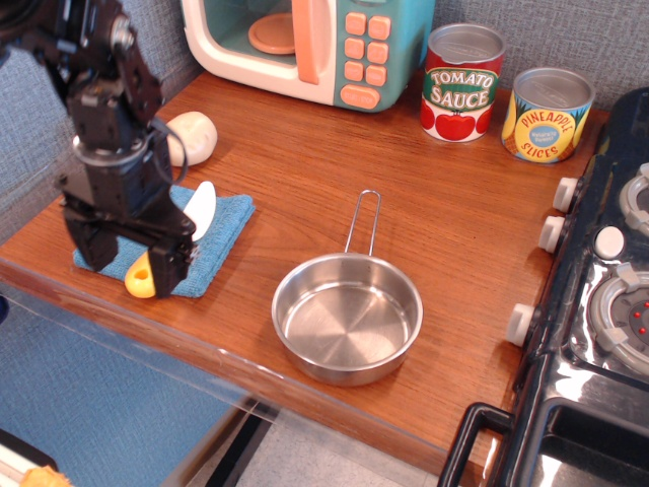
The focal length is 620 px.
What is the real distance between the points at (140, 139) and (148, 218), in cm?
4.8
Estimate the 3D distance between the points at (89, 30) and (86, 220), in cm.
15.4
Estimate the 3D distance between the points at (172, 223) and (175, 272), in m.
0.05
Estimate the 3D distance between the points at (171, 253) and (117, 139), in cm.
7.8
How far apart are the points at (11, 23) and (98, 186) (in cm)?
14.5
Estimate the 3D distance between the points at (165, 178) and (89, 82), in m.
0.08
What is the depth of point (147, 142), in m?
0.36
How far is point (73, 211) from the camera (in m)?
0.40
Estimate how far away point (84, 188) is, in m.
0.39
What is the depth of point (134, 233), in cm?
39.3
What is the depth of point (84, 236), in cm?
40.4
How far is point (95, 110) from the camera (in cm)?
32.7
